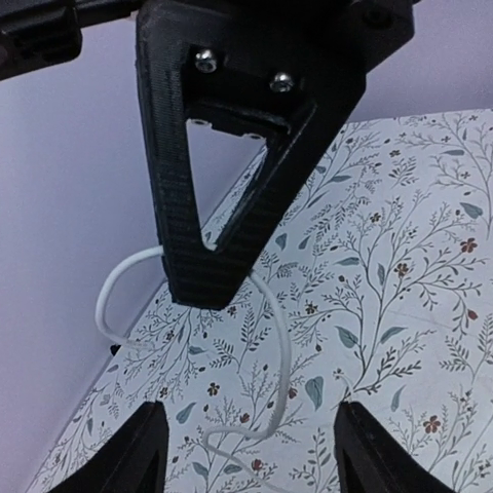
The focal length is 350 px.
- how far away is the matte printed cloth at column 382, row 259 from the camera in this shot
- Estimated at 362 mm.
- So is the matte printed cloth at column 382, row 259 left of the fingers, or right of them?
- Right.
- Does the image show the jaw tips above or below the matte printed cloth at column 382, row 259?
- The jaw tips appear below the matte printed cloth at column 382, row 259 in the image.
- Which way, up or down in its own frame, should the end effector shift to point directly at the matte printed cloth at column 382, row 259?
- It's down.
